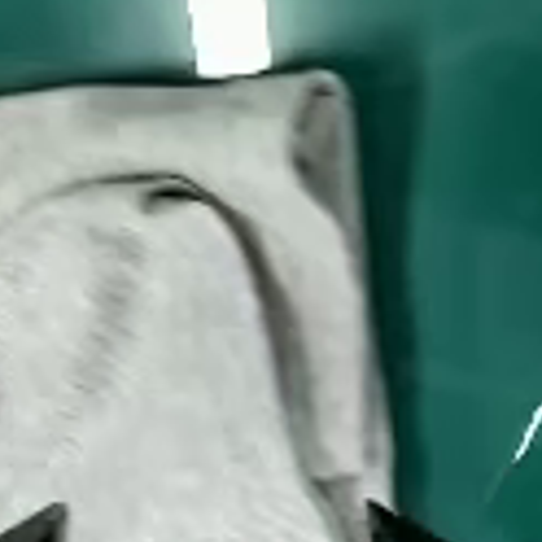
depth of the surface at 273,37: 226 millimeters
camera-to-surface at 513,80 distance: 215 millimeters
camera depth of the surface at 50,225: 250 millimeters
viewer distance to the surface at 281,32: 225 millimeters
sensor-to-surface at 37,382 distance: 270 millimeters
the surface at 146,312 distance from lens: 251 millimeters
